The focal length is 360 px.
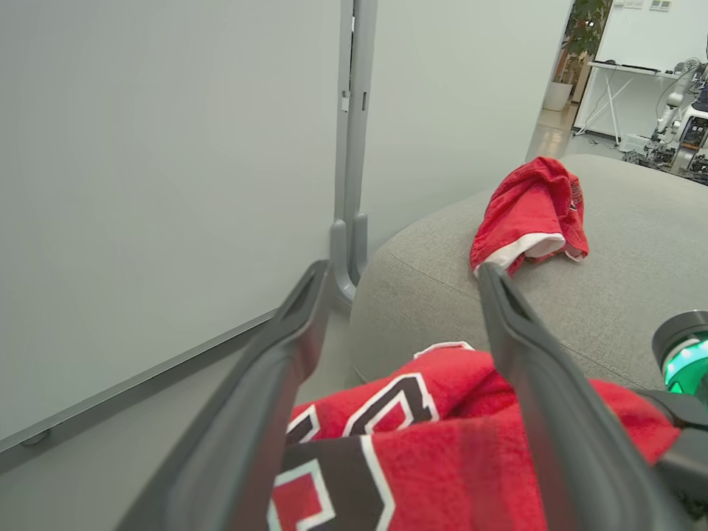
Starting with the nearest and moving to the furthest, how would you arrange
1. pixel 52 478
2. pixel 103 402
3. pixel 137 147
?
pixel 137 147, pixel 52 478, pixel 103 402

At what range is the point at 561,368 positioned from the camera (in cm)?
6.6

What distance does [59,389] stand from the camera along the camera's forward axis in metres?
0.536

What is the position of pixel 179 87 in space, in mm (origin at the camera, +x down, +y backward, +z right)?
(-229, -473, -222)

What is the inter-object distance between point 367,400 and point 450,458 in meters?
0.039

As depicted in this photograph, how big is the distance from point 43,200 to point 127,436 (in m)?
0.384

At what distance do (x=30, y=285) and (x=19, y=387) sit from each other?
0.148 metres

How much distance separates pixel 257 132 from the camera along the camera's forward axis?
57.6cm

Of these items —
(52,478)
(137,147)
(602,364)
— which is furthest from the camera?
(52,478)

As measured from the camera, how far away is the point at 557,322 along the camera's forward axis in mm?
378

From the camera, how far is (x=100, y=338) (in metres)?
0.546

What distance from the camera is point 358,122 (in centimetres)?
71.5

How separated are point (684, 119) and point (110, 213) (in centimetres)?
280.0

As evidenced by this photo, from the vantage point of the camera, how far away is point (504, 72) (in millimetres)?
1000

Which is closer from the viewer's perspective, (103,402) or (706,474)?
(706,474)

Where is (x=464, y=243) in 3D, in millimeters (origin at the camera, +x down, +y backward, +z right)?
(-32, -491, 157)

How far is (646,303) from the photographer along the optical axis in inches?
14.91

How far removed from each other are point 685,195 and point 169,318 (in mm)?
1122

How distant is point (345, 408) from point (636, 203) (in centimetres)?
80.4

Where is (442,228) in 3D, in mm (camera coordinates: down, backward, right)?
(-55, -529, 134)

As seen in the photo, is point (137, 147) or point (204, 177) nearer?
point (137, 147)

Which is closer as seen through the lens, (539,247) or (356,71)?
(539,247)

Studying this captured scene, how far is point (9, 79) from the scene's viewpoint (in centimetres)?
36.4
